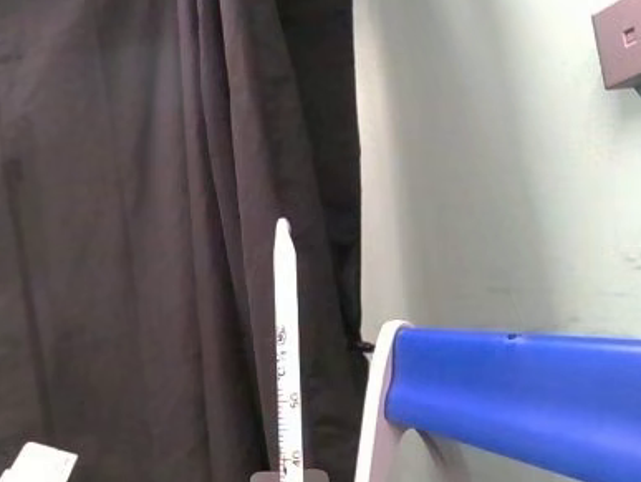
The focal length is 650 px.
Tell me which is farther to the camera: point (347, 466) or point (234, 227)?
point (234, 227)

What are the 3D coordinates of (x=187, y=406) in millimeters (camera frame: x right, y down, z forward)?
(-223, 279, 1074)

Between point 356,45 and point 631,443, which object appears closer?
point 631,443

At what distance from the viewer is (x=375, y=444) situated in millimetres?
491

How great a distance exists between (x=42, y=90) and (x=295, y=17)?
1.572 ft

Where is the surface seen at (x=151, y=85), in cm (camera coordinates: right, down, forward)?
(-31.0, -28.5, 117.1)

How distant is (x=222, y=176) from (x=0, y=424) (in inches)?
23.55

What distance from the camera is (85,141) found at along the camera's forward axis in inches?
45.04

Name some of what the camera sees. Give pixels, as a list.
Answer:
- scale (289, 396)

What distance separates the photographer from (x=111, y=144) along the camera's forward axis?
45.37 inches

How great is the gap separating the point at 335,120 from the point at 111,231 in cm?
45.2

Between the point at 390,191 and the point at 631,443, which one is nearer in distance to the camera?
the point at 631,443

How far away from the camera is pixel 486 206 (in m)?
1.022

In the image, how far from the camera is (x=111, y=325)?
1.127m

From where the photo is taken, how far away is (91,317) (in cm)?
112.2

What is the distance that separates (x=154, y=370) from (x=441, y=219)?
557 millimetres

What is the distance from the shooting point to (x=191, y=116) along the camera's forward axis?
3.434 feet

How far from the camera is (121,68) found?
1.166m
